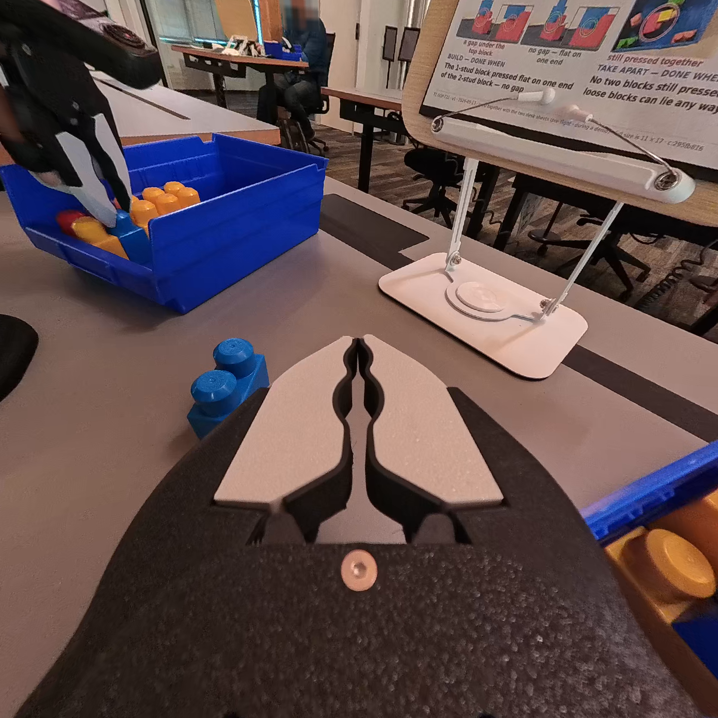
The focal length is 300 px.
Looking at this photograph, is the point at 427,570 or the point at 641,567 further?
the point at 641,567

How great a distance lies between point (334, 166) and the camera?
11.157 ft

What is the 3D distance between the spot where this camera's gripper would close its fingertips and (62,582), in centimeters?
20.2

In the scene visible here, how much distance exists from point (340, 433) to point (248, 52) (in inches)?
149.46

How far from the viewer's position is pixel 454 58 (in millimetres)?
282

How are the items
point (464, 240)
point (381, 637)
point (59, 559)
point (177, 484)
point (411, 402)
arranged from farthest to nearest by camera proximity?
point (464, 240) → point (59, 559) → point (411, 402) → point (177, 484) → point (381, 637)

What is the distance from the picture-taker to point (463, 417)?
0.085 meters

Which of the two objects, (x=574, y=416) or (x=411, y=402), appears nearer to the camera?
(x=411, y=402)

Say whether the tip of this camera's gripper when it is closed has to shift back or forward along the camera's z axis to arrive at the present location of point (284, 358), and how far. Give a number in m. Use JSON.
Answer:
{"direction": "forward", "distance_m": 0.143}

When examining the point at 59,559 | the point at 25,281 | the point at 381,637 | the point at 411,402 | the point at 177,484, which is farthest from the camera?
the point at 25,281

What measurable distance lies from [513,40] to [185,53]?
3904 millimetres

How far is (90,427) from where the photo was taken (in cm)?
22.1

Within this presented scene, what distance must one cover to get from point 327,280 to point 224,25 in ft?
11.376

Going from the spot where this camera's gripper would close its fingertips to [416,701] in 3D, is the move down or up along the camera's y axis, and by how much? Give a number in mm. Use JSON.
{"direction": "down", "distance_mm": 51}

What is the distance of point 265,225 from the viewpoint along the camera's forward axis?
36.5 cm

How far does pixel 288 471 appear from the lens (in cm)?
7.0

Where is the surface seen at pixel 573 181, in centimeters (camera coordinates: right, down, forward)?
(17.4, -14.3, 24.4)

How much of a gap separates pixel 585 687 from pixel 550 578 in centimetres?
1.5

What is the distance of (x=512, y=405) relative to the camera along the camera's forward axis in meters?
0.270

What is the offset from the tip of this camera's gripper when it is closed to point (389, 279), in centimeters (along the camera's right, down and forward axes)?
(4.1, -9.7, 25.5)

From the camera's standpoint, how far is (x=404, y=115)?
331 millimetres

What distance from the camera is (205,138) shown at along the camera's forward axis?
2.128 feet

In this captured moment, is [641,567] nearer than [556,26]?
Yes

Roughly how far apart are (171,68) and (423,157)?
15.797 feet

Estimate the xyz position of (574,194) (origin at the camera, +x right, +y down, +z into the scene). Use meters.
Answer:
(0.956, -0.729, 1.334)

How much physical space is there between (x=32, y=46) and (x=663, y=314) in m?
2.511

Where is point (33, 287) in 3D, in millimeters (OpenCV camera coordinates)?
(-355, -78, 328)
